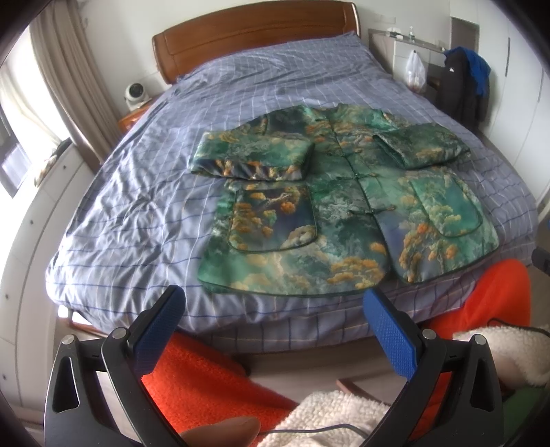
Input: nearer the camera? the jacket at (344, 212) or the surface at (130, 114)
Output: the jacket at (344, 212)
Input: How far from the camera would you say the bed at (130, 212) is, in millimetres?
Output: 478 millimetres
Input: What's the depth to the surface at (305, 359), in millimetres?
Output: 697 millimetres
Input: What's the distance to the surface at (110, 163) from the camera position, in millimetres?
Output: 709 millimetres
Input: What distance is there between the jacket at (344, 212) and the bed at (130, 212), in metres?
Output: 0.528 metres
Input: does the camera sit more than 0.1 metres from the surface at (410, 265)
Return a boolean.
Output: true
